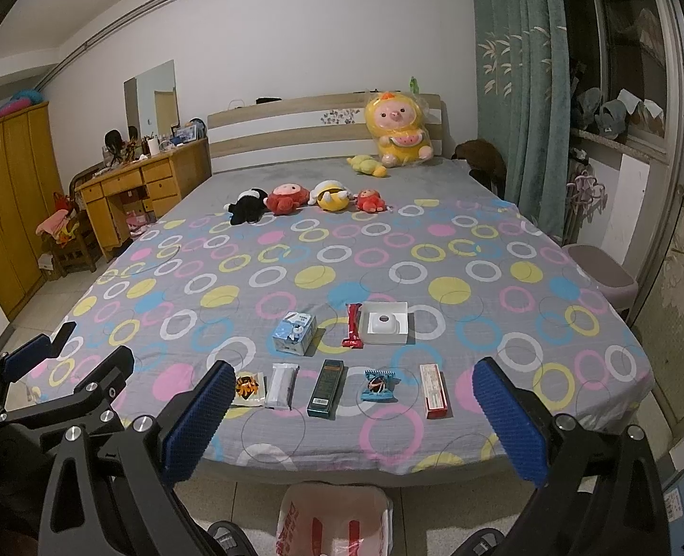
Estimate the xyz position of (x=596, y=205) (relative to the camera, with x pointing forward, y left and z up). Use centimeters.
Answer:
(100.0, -124.7, 36.5)

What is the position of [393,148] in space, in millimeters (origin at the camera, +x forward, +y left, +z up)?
(1682, -312, 812)

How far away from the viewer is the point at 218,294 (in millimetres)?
751

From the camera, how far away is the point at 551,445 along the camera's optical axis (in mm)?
64

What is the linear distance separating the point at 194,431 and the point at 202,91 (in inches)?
99.56

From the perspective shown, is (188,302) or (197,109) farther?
(197,109)

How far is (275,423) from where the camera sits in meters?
0.429

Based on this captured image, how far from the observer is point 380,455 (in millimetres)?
378

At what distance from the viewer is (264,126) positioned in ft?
6.231

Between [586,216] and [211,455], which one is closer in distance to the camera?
[211,455]

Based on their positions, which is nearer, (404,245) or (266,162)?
(404,245)

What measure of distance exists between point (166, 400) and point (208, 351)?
14.9 cm

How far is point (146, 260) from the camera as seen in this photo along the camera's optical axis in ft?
3.201

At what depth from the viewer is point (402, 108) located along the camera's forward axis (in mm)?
1592

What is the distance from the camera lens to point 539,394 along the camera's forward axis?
409 mm

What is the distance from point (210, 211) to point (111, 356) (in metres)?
1.387

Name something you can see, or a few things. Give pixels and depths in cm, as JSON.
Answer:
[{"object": "red box", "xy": [435, 390], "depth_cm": 43.2}, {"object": "blue candy wrapper", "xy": [380, 385], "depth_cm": 45.1}, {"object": "dark box", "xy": [326, 396], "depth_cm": 45.2}]

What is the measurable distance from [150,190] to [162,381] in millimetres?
1798
